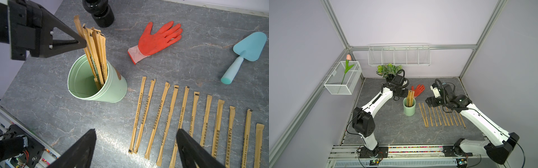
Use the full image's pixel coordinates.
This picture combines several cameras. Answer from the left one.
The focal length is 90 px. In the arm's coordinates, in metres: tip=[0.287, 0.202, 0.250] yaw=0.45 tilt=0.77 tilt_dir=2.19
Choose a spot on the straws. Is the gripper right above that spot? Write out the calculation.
Straws: at (96, 44)
Going straight down, the gripper lands at: (146, 119)
Gap right in the picture ≈ -0.080 m
Gap up in the picture ≈ 0.132 m
Picture right, in the arm's axes = (cos(yaw), sin(yaw)) = (cos(0.45), sin(0.45)) = (0.900, 0.435)
Picture up, in the arm's axes = (-sin(yaw), cos(yaw)) = (-0.435, 0.900)
Move = gap right × picture right + gap up × picture up = -0.080 × (0.900, 0.435) + 0.132 × (-0.435, 0.900) = (-0.129, 0.084) m
Goal = tip + move = (0.287, 0.202) + (-0.129, 0.084) = (0.158, 0.286) m
Length of the move = √((-0.129)² + 0.084²) = 0.154 m
Lined up (within 0.02 m)? 0.154 ≥ 0.02, so no
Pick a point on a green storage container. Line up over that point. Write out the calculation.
Green storage container: at (113, 90)
Going straight down, the gripper lands at: (146, 119)
Gap right in the picture ≈ -0.078 m
Gap up in the picture ≈ 0.070 m
Picture right, in the arm's axes = (cos(yaw), sin(yaw)) = (cos(0.45), sin(0.45)) = (0.900, 0.435)
Picture up, in the arm's axes = (-sin(yaw), cos(yaw)) = (-0.435, 0.900)
Move = gap right × picture right + gap up × picture up = -0.078 × (0.900, 0.435) + 0.070 × (-0.435, 0.900) = (-0.101, 0.029) m
Goal = tip + move = (0.287, 0.202) + (-0.101, 0.029) = (0.186, 0.231) m
Length of the move = √((-0.101)² + 0.029²) = 0.105 m
Lined up already (within 0.02 m)? 0.105 ≥ 0.02, so no
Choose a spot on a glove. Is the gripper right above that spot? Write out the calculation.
Glove: at (156, 37)
Going straight down, the gripper lands at: (146, 119)
Gap right in the picture ≈ 0.049 m
Gap up in the picture ≈ 0.283 m
Picture right, in the arm's axes = (cos(yaw), sin(yaw)) = (cos(0.45), sin(0.45)) = (0.900, 0.435)
Picture up, in the arm's axes = (-sin(yaw), cos(yaw)) = (-0.435, 0.900)
Move = gap right × picture right + gap up × picture up = 0.049 × (0.900, 0.435) + 0.283 × (-0.435, 0.900) = (-0.079, 0.276) m
Goal = tip + move = (0.287, 0.202) + (-0.079, 0.276) = (0.208, 0.478) m
Length of the move = √((-0.079)² + 0.276²) = 0.287 m
Lined up (within 0.02 m)? 0.287 ≥ 0.02, so no
